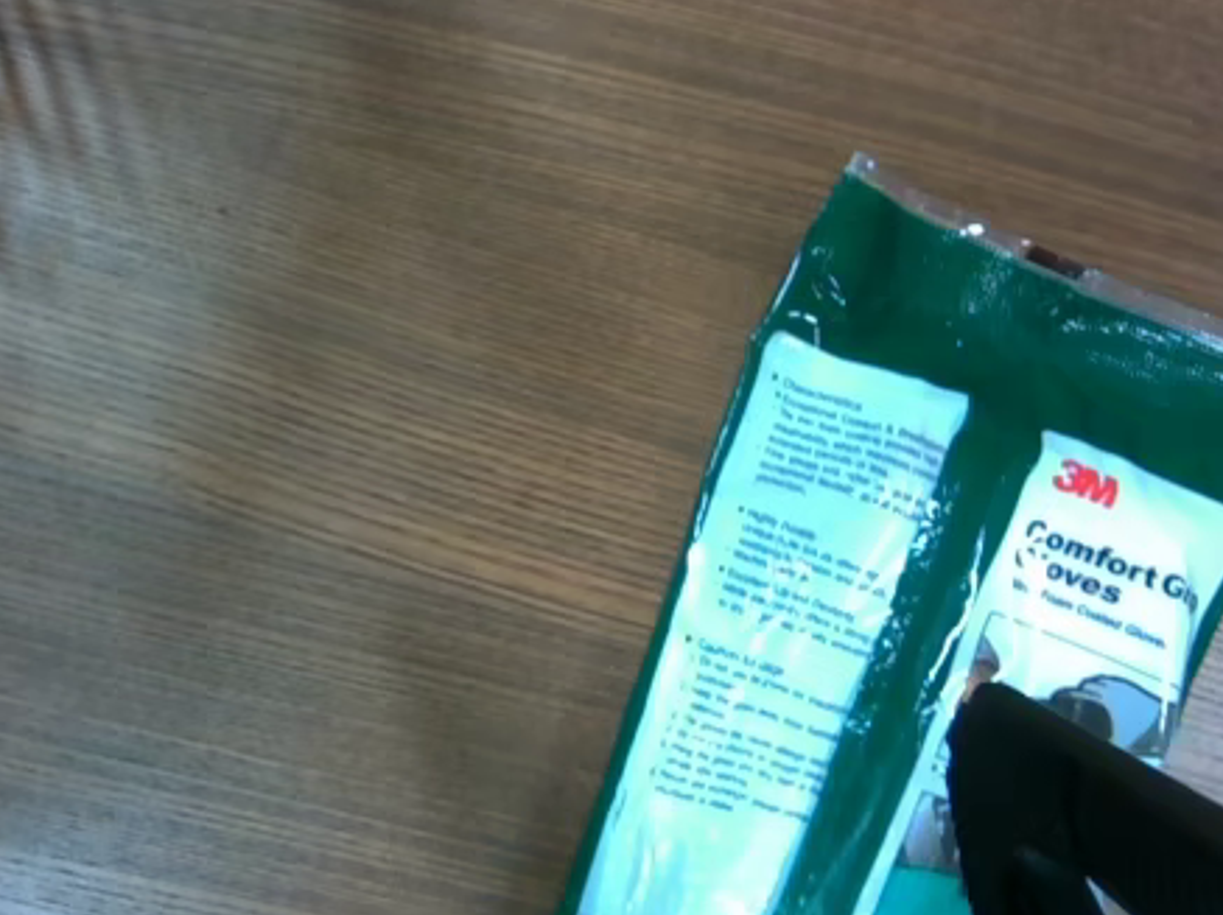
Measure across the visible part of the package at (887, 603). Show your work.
True size ~ 12.7 cm
Edge pixels: (690, 529), (1177, 712)
Apparent size = sqrt((1177 - 690)**2 + (712 - 529)**2) = 520 px
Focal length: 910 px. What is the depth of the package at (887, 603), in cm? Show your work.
Distance = focal length * true size / apparent size = 910 * 12.7 / 520 = 22.2 cm
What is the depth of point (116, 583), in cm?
22.7
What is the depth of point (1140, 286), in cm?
23.8
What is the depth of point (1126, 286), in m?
0.24
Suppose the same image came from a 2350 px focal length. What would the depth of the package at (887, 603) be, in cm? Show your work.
Distance = focal length * true size / apparent size = 2350 * 12.7 / 520 = 57.4 cm
